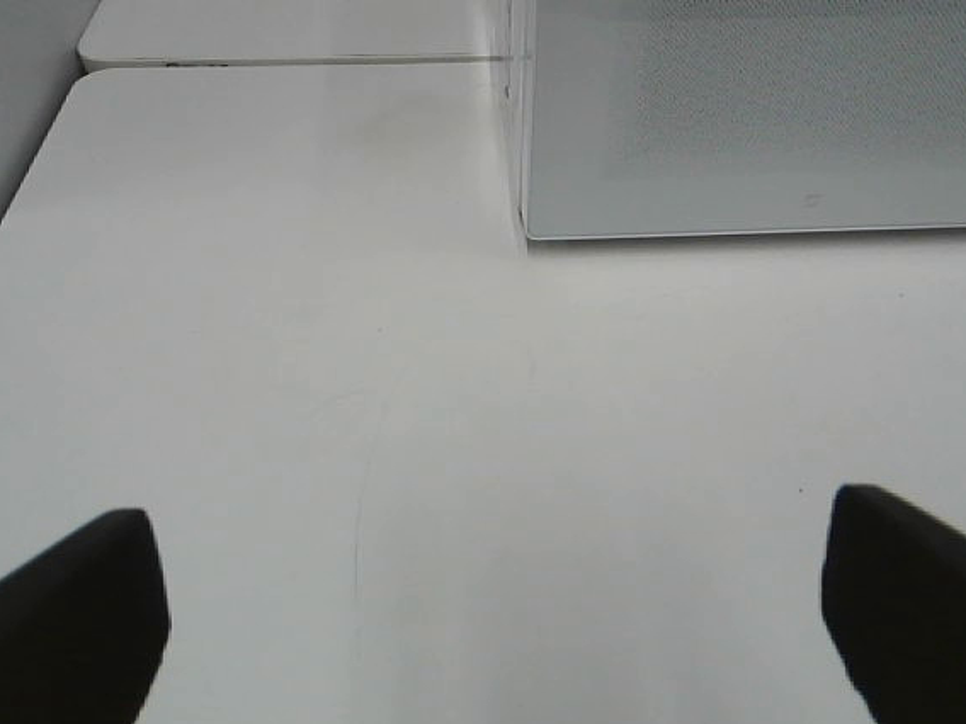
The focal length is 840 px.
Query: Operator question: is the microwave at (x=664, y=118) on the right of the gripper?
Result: Yes
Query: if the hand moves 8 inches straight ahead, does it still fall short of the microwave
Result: Yes
